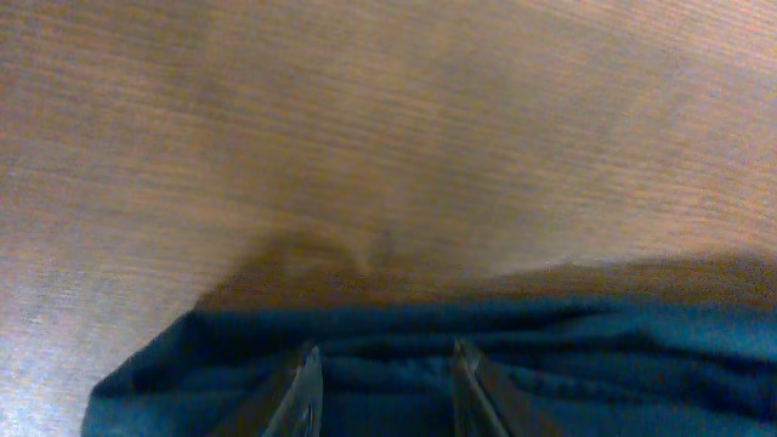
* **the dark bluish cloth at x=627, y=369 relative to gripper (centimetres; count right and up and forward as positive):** [8.9, -4.2, 3.5]
